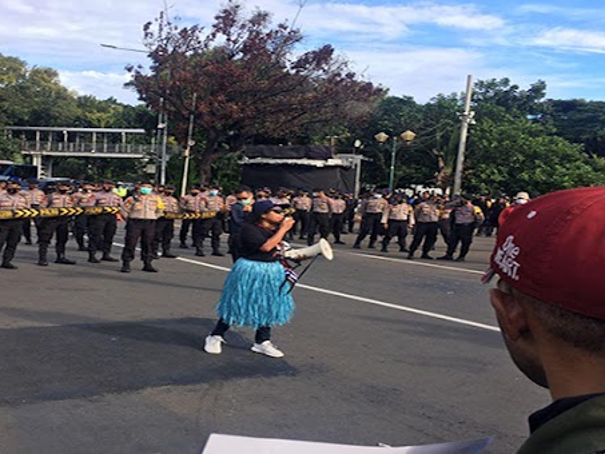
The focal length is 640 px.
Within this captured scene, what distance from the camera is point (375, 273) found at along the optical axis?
493 inches

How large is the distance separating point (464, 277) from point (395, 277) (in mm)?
1642

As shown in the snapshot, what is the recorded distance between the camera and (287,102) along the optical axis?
81.9 feet

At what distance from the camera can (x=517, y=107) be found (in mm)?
40086

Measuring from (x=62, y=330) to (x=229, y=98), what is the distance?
62.5ft

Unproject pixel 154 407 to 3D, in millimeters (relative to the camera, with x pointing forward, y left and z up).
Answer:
(4497, 1056, -1291)

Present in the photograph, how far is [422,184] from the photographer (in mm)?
34884

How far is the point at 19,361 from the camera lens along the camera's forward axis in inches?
211

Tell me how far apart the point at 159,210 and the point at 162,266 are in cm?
109

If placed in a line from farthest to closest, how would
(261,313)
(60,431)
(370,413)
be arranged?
(261,313) > (370,413) > (60,431)

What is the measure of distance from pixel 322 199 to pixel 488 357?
39.8ft

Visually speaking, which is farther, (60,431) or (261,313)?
(261,313)

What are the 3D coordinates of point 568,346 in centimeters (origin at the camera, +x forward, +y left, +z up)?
(124, -49, -22)

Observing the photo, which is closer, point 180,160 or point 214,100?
point 214,100

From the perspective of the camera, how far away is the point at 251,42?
24345 mm

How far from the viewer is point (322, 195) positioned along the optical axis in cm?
1846

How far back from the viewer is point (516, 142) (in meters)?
30.2

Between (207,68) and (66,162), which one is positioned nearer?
(207,68)

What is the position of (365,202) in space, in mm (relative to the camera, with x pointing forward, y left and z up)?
(18798, -1802, 717)

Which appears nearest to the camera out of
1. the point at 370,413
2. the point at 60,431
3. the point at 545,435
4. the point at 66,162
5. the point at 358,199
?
the point at 545,435

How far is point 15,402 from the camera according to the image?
439 cm

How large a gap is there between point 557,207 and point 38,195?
1360 cm

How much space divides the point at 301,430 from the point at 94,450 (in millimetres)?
1340
